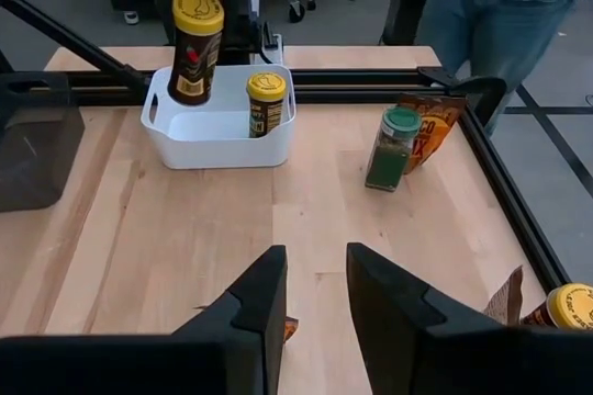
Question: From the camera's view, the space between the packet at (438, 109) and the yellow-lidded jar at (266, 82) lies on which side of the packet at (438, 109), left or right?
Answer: left

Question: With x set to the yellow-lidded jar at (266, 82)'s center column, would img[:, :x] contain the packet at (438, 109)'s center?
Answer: no

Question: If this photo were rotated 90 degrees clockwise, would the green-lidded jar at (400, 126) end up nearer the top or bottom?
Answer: bottom

